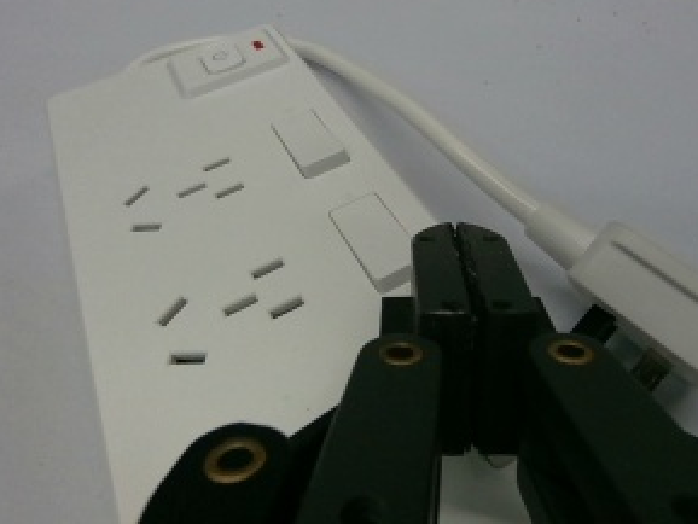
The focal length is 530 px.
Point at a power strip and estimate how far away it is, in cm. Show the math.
Location: (225, 262)
Edges: (80, 293), (414, 230)
Span in the image = √((414 - 80)² + (293 - 230)²) = 340 px
Actual span ≈ 8.2 cm
Depth = focal length · actual span / span in the image = 530 · 8.2 / 340 = 12.8 cm
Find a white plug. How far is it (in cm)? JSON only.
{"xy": [662, 300], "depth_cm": 10.3}
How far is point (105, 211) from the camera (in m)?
0.14
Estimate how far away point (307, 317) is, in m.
0.12
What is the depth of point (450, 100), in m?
0.20
